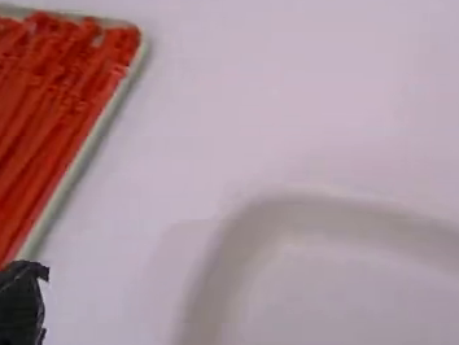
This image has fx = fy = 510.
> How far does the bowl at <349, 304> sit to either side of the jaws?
Right: 3.4 centimeters
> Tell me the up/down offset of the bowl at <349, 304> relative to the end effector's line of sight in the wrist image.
Down: 15.1 centimeters
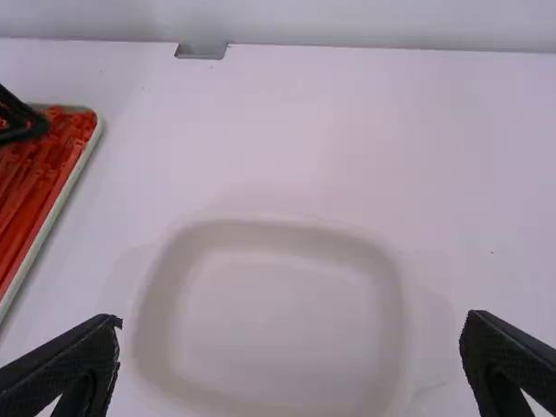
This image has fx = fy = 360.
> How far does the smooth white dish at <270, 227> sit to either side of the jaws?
Left: 1.7 centimeters
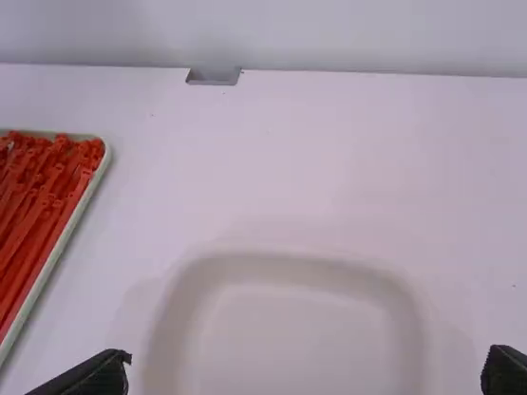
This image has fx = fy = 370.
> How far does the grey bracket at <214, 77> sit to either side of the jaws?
Left: 11.6 centimeters
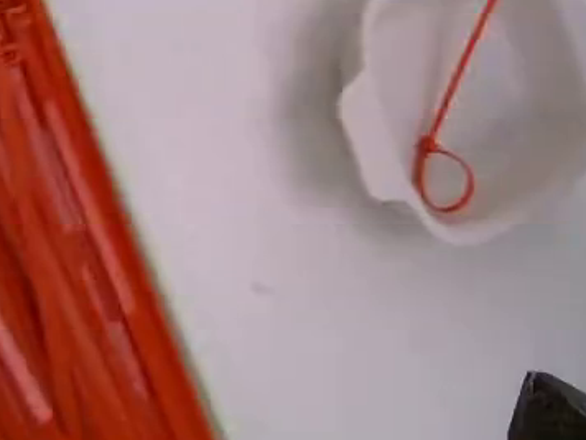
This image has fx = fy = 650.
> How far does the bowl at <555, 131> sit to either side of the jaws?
Right: 22.8 centimeters
